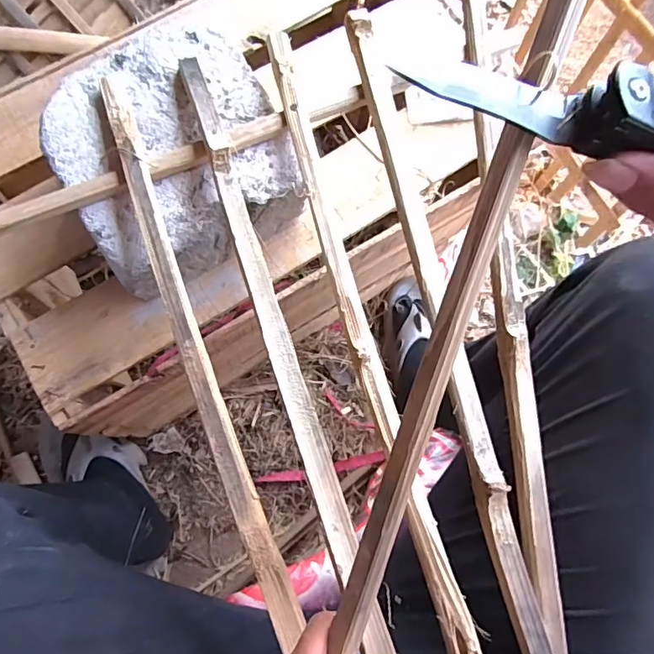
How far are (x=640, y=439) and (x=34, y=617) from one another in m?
0.407

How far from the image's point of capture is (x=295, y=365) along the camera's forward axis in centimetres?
32.2

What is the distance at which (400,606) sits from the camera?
0.387 meters

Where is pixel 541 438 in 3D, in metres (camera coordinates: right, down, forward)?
(0.153, 0.082, 0.365)

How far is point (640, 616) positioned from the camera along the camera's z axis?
13.48 inches

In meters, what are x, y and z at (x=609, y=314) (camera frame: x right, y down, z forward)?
(0.199, -0.008, 0.364)

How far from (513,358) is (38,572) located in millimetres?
366

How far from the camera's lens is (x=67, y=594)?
308 millimetres

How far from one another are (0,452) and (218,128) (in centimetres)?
64.0

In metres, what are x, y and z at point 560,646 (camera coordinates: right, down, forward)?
(0.154, 0.215, 0.336)

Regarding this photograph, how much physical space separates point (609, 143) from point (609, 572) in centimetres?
28.7

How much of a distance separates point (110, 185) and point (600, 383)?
396 millimetres

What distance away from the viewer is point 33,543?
12.52 inches

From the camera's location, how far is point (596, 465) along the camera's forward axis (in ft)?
1.144

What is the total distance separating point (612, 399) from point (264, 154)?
32.3 centimetres

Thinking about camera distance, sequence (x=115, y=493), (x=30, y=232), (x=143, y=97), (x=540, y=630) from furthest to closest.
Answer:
(x=115, y=493) > (x=30, y=232) > (x=143, y=97) > (x=540, y=630)

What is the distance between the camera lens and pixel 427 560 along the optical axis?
0.320 meters

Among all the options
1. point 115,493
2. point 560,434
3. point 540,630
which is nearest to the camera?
point 540,630

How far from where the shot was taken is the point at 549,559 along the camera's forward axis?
0.345 m

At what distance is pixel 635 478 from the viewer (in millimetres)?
335

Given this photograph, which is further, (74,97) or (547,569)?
(74,97)

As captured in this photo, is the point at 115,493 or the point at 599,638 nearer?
the point at 599,638

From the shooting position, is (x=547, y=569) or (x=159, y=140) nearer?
(x=547, y=569)
